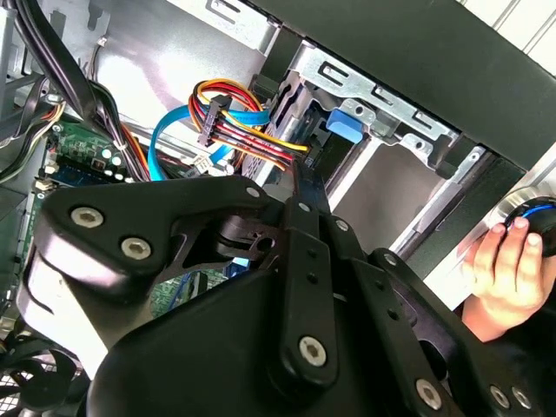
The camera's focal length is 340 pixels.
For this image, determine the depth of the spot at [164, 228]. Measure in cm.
Around 7.9cm.
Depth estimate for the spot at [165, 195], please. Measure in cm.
Around 8.9cm.
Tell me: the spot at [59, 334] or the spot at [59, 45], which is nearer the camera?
The spot at [59, 334].
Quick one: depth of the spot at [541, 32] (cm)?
Around 29.6cm.
